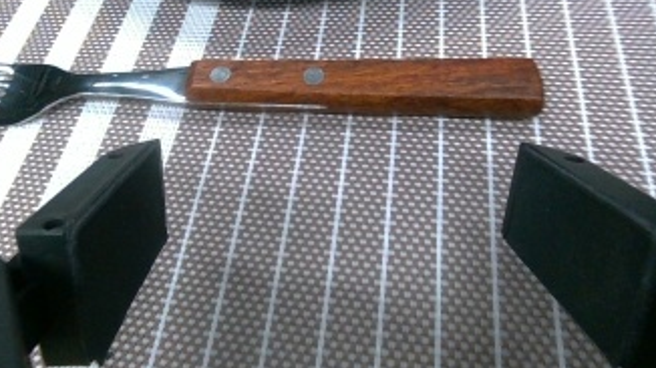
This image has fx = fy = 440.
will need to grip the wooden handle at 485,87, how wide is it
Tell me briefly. roughly 1.5 cm
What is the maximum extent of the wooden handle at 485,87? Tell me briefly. Looks like 9.9 cm.
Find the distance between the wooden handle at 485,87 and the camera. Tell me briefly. Somewhere near 11.8 cm.
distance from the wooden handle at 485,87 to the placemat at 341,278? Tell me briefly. I'd say 6.4 cm.
